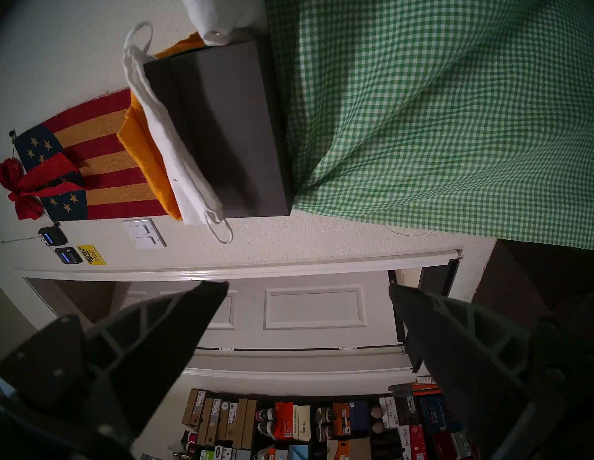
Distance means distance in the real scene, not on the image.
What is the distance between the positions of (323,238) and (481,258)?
1.687 ft

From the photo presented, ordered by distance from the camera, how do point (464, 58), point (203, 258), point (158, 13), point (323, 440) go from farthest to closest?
point (323, 440) > point (203, 258) > point (158, 13) > point (464, 58)

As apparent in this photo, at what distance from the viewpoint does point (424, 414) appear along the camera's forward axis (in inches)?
51.33

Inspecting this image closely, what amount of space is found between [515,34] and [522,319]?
0.720 meters

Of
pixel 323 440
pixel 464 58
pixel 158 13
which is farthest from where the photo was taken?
pixel 323 440

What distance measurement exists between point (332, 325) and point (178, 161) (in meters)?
1.402

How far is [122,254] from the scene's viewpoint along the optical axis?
84.4cm

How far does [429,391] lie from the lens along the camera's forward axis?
1.352 metres

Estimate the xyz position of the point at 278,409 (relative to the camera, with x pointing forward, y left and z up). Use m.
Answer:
(1.467, 0.122, -1.120)

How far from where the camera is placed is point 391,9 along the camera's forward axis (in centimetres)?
16.4

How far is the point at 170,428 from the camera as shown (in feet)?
5.148

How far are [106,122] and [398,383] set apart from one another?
5.731 ft

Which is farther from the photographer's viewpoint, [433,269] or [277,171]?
[433,269]

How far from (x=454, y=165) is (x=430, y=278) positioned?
0.785 metres

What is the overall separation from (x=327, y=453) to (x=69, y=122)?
1884 millimetres

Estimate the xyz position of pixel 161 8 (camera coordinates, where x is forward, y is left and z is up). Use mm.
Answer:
(404, 277, 442)

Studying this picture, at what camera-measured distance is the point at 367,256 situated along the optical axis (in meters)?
0.766

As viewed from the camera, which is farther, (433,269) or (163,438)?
(163,438)

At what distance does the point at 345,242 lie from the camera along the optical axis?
73.8 centimetres

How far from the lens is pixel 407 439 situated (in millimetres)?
1207

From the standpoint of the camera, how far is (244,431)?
1390 mm

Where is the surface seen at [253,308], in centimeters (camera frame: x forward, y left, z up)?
(155.7, 27.0, -49.4)
